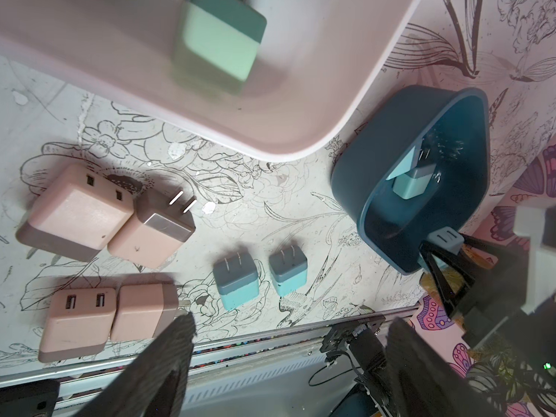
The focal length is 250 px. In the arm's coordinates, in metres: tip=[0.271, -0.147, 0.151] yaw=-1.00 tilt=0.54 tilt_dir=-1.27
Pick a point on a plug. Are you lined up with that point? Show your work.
Plug: pixel (82, 309)
Where the gripper would land: (200, 164)
Error right in the image ≈ -0.106 m
Error up in the image ≈ -0.078 m
Image right, in the arm's axes = (cos(yaw), sin(yaw)) = (cos(-1.00), sin(-1.00)) = (0.540, -0.841)
Image up, in the arm's axes = (-sin(yaw), cos(yaw)) = (0.841, 0.540)
Move = error right × image right + error up × image up = -0.106 × (0.540, -0.841) + (-0.078) × (0.841, 0.540) = (-0.123, 0.047) m
Goal = tip + move = (0.271, -0.147) + (-0.123, 0.047) = (0.148, -0.100) m
Distance to move = √((-0.123)² + 0.047²) = 0.132 m
Lined up (within 0.02 m)? 0.132 ≥ 0.02, so no
